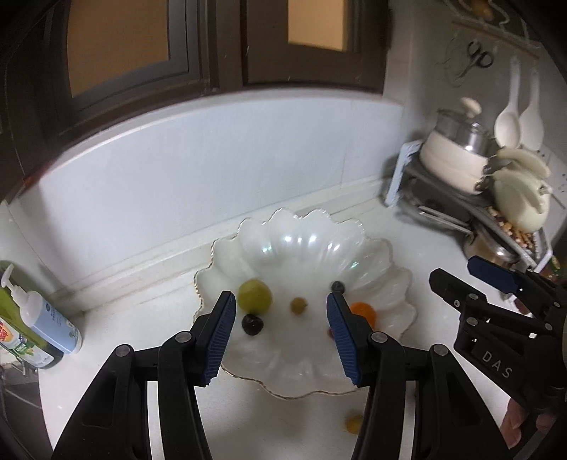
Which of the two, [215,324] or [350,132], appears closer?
[215,324]

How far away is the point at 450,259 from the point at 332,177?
1.042 ft

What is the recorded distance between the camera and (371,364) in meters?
0.065

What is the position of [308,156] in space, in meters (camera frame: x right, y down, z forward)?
(0.047, -0.144, 0.353)

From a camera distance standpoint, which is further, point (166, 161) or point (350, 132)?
point (350, 132)

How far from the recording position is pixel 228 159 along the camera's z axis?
286mm

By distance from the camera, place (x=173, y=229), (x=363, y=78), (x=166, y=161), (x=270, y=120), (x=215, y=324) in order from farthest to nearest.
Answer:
1. (x=363, y=78)
2. (x=173, y=229)
3. (x=270, y=120)
4. (x=166, y=161)
5. (x=215, y=324)

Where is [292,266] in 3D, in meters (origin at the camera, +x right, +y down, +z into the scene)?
(0.019, 0.042, 0.349)

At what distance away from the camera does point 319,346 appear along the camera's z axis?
0.256m

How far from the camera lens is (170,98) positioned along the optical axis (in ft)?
0.849

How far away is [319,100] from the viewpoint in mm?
287

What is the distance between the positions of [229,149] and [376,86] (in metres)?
0.400

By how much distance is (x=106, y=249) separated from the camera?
0.843 feet

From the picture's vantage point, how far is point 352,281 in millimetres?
320

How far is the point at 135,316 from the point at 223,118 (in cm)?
32.7

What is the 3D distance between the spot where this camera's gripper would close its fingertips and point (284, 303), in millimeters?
183

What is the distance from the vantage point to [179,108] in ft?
0.736

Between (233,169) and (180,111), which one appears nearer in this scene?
(180,111)

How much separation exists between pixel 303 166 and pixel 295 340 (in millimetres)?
279

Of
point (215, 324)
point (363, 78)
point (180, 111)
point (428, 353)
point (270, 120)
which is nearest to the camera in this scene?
point (428, 353)

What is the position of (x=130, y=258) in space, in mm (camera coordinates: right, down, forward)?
(-243, 30, 291)

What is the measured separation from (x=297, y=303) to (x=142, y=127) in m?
0.307

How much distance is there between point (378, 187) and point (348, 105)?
24.1 centimetres

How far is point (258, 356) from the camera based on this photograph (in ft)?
0.788

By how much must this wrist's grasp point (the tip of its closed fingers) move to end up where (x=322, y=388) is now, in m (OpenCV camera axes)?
(0.041, 0.112, 0.046)

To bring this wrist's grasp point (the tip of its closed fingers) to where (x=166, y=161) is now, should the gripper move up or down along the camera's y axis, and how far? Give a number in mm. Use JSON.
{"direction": "up", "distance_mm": 136}

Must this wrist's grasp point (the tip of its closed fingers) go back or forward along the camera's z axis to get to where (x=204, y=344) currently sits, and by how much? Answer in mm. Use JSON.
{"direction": "back", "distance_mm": 57}
